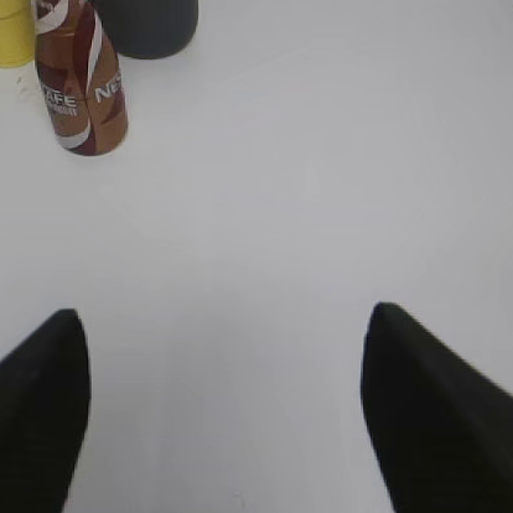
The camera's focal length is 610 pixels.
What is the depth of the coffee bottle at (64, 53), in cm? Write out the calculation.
Physical size ≈ 5.1 cm
Opposite edges: (35, 59), (112, 45)
Size in pixels = √((112 - 35)² + (59 - 45)²) = 78 px
Distance from the camera = focal length · physical size / size in pixels = 610 · 5.1 / 78 = 39.9 cm
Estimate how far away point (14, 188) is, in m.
0.440
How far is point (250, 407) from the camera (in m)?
0.347
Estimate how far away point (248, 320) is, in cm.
38.0
